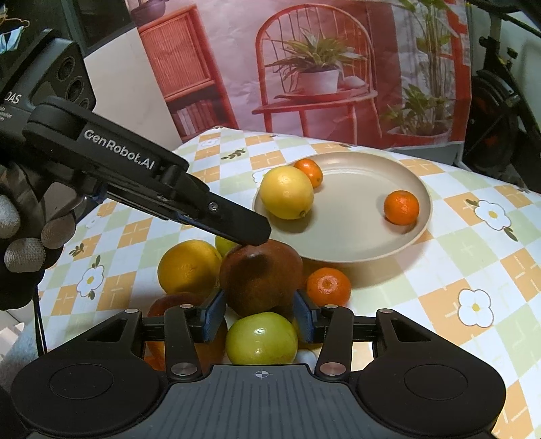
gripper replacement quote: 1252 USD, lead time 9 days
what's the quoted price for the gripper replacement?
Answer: 1252 USD
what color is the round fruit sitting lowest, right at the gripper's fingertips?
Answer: light green
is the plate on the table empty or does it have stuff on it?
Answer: It's partly filled, with a few round fruits near its edge and the middle clear.
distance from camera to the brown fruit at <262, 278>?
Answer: 0.143 metres
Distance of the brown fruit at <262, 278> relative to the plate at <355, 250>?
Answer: 0.121 metres
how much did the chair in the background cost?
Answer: can't tell from a photo
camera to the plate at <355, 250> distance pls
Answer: 0.225 metres
